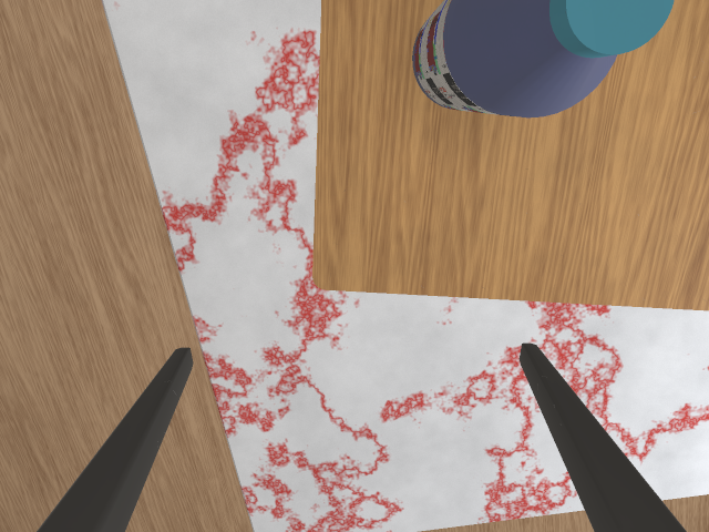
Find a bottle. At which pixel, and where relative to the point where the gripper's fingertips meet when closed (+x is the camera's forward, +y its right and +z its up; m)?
(527,51), offset (0.063, 0.059, 0.093)

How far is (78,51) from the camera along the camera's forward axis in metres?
1.015

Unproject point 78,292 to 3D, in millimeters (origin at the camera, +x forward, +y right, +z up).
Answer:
(1171, -628, -59)

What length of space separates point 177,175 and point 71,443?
1204mm

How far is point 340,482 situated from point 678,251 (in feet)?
1.114

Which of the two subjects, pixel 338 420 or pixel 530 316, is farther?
pixel 338 420

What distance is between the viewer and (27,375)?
1238 millimetres

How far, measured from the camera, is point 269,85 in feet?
1.180

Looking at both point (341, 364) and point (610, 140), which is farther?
point (341, 364)

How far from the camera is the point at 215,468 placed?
1.319 metres

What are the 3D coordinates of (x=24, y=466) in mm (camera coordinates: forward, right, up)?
(1319, -844, -512)

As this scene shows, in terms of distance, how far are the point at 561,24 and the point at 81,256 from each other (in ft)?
3.935

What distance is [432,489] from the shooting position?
465 millimetres

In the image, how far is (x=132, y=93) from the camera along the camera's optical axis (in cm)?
36.1

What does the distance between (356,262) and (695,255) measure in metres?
0.261

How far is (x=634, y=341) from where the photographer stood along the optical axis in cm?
41.9

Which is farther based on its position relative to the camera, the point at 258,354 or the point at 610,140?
the point at 258,354

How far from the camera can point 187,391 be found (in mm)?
1250
